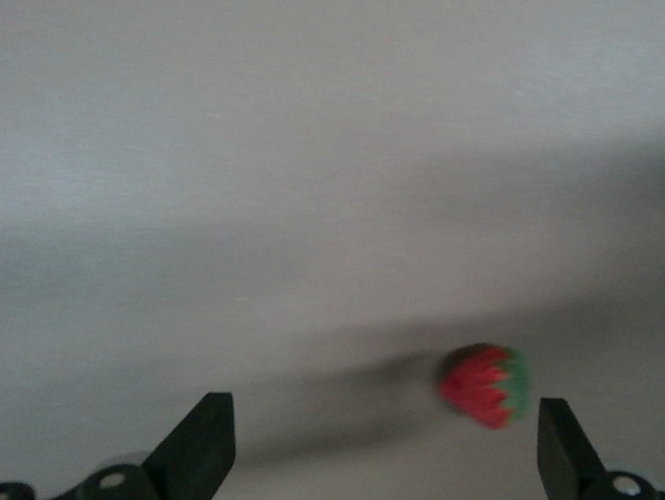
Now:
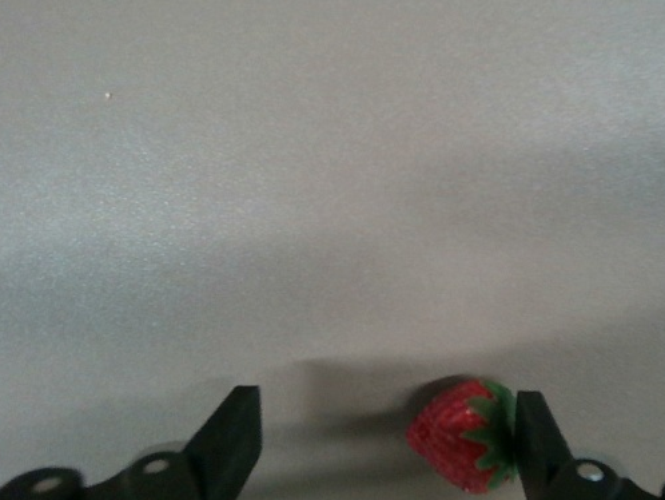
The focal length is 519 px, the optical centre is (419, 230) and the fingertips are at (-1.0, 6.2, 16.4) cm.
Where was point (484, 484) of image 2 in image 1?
[503, 421]
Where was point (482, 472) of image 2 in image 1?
[504, 410]
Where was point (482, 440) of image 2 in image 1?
[502, 386]
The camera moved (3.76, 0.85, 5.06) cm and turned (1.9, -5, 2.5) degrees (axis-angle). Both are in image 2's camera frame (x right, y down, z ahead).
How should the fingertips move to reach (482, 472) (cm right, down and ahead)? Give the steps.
Same point in image 1: (504, 410)
Lens distortion: small
With the camera's turn undone = (504, 410) rotated by (-1.9, 5, -2.5) degrees = (561, 428)
Disparity in x = 561 - 482 = 79 px
Pixels from centre = 561 - 419 = 142 px
Depth = (focal length × move right - pixels from centre × move ahead) / disparity = (519 × 3.76 - 142 × 5.06) / 79 = (1951.44 - 718.52) / 79 = 1232.92 / 79 = 15.6 cm
Right of the camera = (x - centre x) × depth / focal length = (482 - 419) × 15.6 / 519 = 1.9 cm
Down from the camera = (y - centre y) × depth / focal length = (472 - 230) × 15.6 / 519 = 7.3 cm
Offset = (right, down, depth) - fingertips = (1.9, 7.3, 15.6) - (-1.0, 6.2, 16.4) = (2.9, 1.1, -0.8) cm
Between the fingers? maybe
